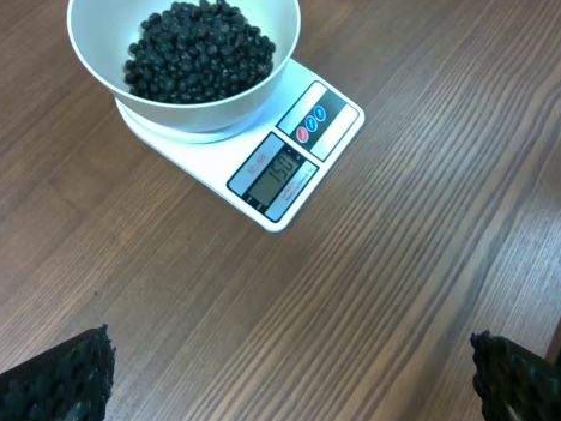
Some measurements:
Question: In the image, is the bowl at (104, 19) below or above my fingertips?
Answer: Above

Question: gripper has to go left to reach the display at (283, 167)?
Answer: Yes

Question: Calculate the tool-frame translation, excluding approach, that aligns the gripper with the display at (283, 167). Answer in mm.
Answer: 17 mm left; 41 mm down

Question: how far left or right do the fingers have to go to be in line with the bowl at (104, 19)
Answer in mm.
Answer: 157 mm left

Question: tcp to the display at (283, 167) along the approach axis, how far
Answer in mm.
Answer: 256 mm

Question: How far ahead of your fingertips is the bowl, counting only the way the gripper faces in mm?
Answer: 272 mm

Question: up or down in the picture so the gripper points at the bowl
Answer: Up

